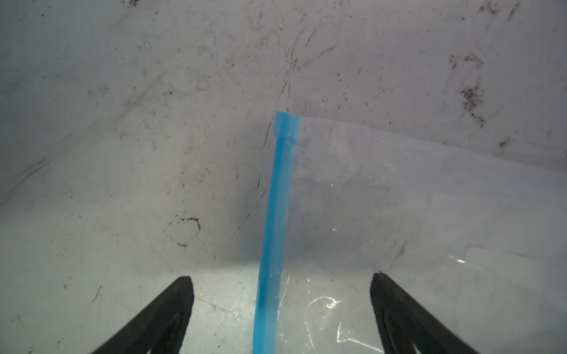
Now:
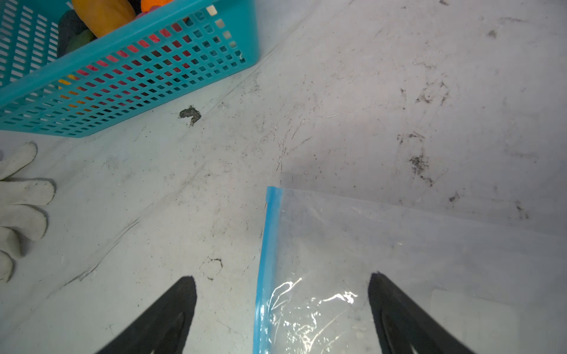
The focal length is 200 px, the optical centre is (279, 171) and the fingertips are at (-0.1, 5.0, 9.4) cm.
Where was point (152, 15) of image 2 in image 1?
out of view
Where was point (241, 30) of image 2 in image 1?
out of view
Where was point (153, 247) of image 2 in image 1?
[80, 202]
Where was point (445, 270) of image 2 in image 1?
[484, 224]
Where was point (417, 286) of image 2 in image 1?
[451, 245]
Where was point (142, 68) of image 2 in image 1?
out of view
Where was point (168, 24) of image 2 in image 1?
out of view
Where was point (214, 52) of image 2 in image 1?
out of view
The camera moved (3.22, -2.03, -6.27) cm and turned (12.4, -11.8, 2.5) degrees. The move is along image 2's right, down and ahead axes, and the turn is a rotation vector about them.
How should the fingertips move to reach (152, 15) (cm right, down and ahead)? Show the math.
Same point in image 1: out of view, so can't triangulate
Depth ≈ 14.0 cm
Right of the camera ≈ -9.0 cm
Down from the camera ≈ -10.2 cm
From the fingertips = (right, down, depth) − fingertips = (-9.0, -10.2, 14.0) − (-0.1, 5.0, 9.4) = (-8.9, -15.2, 4.6) cm
Would closing now pinch that exact spot? no
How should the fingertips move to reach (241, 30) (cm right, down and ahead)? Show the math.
Same point in image 1: out of view, so can't triangulate
Depth ≈ 18.4 cm
Right of the camera ≈ -3.6 cm
Down from the camera ≈ -12.2 cm
From the fingertips = (right, down, depth) − fingertips = (-3.6, -12.2, 18.4) − (-0.1, 5.0, 9.4) = (-3.5, -17.2, 9.0) cm
Would closing now pinch that exact spot? no
